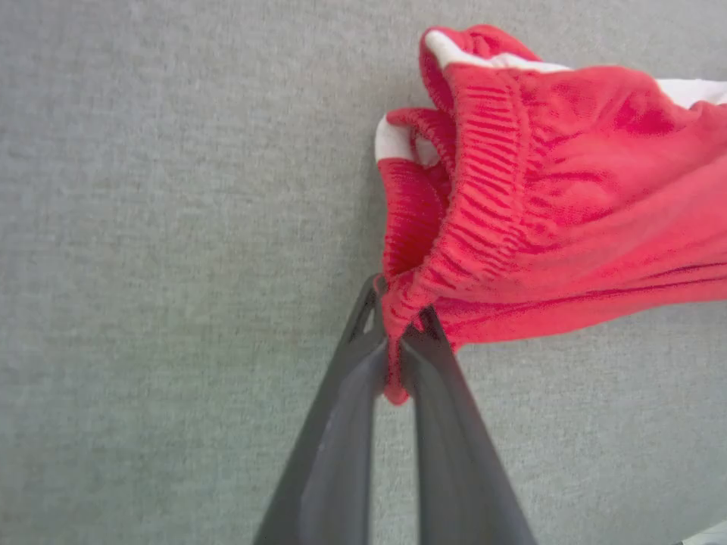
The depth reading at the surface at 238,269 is 4.9in.
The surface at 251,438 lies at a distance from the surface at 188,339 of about 1.5in.
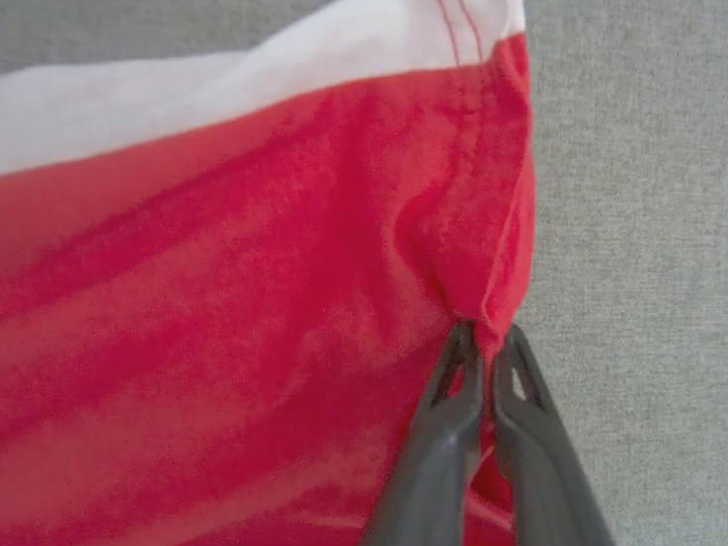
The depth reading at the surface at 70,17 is 4.9in.
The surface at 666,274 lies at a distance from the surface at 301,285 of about 4.0in.
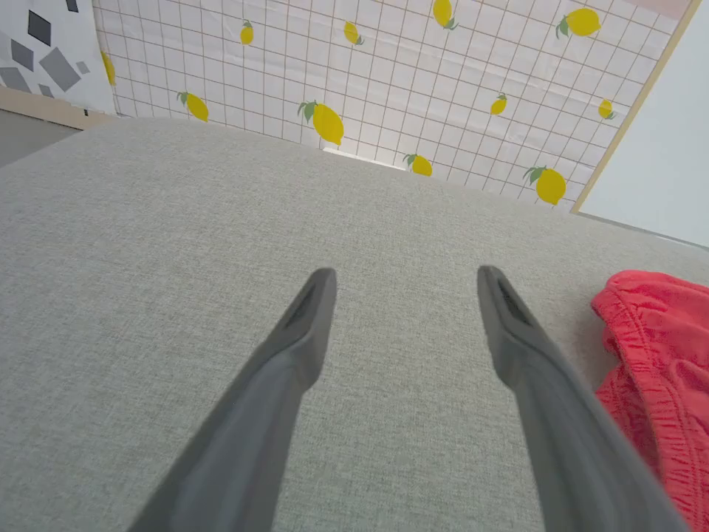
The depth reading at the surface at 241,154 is 14.9in.
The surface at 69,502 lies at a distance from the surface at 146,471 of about 1.1in.
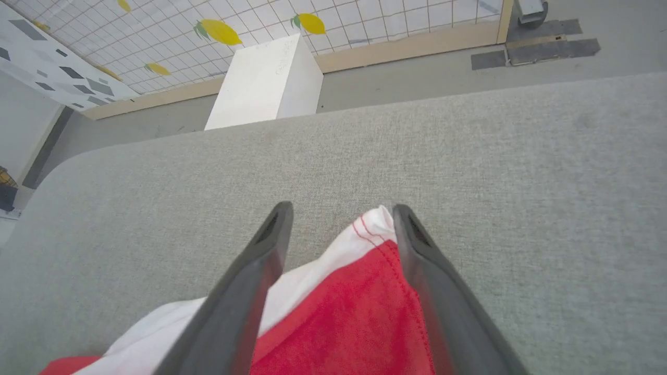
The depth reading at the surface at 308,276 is 5.7in.
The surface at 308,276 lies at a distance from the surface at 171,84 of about 41.9in.
